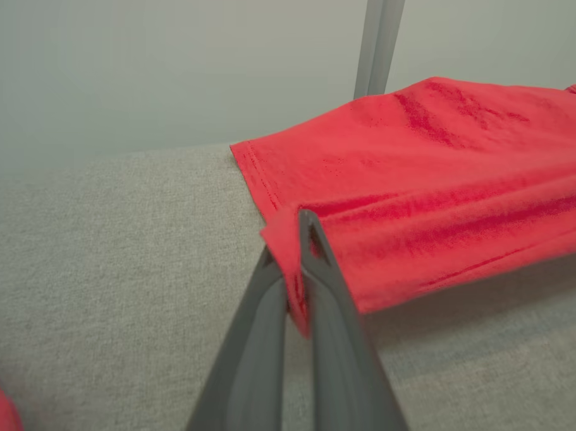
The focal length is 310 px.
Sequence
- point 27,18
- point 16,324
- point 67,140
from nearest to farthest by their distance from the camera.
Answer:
1. point 16,324
2. point 27,18
3. point 67,140

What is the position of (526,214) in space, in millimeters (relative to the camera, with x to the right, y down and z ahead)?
(138, -1, 175)

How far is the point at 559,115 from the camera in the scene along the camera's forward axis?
0.25 metres

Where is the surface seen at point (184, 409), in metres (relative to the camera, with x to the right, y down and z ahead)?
(-0.043, 0.082, 0.130)

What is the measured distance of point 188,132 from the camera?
571mm

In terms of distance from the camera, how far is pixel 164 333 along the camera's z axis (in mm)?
153

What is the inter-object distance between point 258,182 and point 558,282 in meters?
0.20

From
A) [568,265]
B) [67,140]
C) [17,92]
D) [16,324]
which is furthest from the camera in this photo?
[67,140]

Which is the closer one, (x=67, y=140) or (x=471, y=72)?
(x=67, y=140)

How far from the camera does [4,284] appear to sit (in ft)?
0.57

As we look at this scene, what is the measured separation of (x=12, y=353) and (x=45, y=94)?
48.4 cm

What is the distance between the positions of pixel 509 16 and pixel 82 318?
817 mm

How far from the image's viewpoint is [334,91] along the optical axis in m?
0.59

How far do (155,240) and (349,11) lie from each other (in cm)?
50.6

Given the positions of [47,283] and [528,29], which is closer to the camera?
[47,283]

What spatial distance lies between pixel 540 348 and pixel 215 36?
1.754 ft

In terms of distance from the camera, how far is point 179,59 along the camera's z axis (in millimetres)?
482

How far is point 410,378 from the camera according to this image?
0.14 m

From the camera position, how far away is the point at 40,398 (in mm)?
131

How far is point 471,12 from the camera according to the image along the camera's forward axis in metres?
0.55

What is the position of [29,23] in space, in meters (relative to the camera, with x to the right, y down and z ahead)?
(-0.361, -0.269, 0.399)

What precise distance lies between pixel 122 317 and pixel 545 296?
230 millimetres

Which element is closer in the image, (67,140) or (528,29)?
(67,140)
